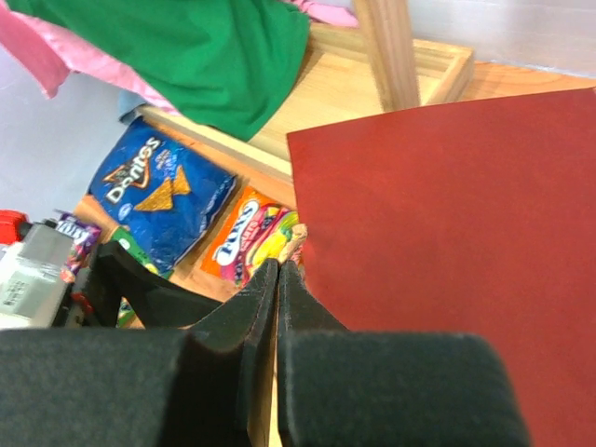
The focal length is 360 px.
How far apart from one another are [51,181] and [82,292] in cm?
55.5

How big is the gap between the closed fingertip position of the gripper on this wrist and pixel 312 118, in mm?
432

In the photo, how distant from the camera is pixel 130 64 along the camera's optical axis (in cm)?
50.3

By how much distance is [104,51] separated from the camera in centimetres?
48.3

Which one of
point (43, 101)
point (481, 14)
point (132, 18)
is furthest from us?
point (43, 101)

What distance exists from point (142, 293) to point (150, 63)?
1.169 ft

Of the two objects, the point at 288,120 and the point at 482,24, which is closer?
the point at 482,24

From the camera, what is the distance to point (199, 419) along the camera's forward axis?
0.040 m

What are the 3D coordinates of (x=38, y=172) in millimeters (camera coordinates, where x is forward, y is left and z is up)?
(670, 480, 90)

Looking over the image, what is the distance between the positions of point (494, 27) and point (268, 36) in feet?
1.012

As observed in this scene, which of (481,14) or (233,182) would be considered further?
(233,182)

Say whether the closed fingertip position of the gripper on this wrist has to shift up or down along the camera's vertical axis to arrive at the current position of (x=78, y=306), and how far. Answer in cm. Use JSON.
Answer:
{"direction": "down", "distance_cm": 4.2}

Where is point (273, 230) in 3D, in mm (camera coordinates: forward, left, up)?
(464, 28, -12)

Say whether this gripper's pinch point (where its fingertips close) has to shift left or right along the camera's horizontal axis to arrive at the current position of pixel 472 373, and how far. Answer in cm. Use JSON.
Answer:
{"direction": "right", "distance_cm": 2.2}

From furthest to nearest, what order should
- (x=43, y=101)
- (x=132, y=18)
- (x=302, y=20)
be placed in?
(x=43, y=101), (x=302, y=20), (x=132, y=18)

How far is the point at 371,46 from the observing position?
29.9cm

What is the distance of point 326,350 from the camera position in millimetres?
32

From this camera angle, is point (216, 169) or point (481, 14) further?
point (216, 169)

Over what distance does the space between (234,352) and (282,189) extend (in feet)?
1.583

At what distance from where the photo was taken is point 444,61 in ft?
1.465

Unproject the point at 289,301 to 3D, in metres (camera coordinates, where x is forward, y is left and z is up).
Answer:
(0.098, 0.002, -0.022)

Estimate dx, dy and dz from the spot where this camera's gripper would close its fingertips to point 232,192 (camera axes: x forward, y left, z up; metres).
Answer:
(0.406, 0.090, 0.063)

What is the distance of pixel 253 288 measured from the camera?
0.358ft

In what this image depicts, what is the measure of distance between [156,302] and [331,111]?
0.364m

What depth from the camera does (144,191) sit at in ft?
1.969

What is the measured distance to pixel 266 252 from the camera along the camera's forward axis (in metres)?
0.454

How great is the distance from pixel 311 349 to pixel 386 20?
1.042 ft
